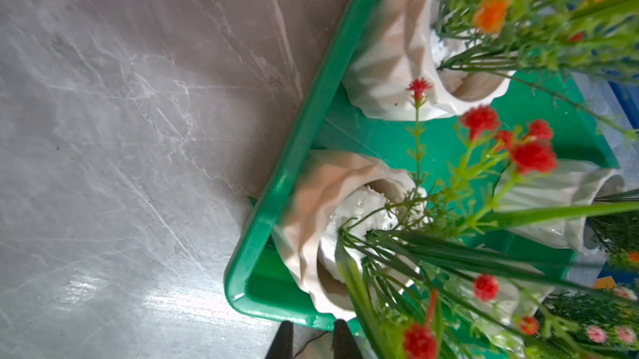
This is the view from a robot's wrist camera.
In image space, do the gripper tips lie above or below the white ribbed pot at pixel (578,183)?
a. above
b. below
b
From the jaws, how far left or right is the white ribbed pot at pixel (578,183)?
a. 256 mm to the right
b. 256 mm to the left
a
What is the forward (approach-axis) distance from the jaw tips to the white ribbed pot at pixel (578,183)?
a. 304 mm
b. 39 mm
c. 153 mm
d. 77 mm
c
